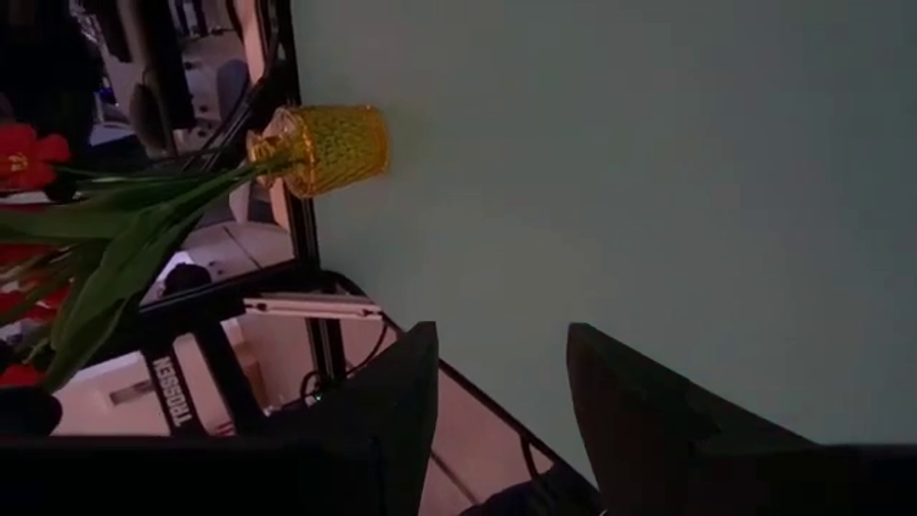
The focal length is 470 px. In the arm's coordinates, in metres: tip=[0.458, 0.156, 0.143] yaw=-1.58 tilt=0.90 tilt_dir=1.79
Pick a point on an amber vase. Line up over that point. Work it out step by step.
Amber vase: at (327, 144)
Spot straight below the gripper: (764, 194)
Offset right in the image ≈ -0.273 m
Offset up in the image ≈ -0.033 m (as if seen from straight overhead; perspective puts the point's pixel above the landing spot)
Image right, in the arm's axes = (cos(yaw), sin(yaw)) = (cos(-1.58), sin(-1.58)) = (-0.009, -1.000)
Image up, in the arm's axes = (-sin(yaw), cos(yaw)) = (1.000, -0.009)
Move = offset right · image right + offset up · image up = -0.273 · (-0.009, -1.000) + (-0.033) · (1.000, -0.009) = (-0.031, 0.273) m
Goal = tip + move = (0.458, 0.156) + (-0.031, 0.273) = (0.427, 0.429) m
Distance to move = √((-0.031)² + 0.273²) = 0.275 m
Already lined up (within 0.02 m)? 0.275 ≥ 0.02, so no
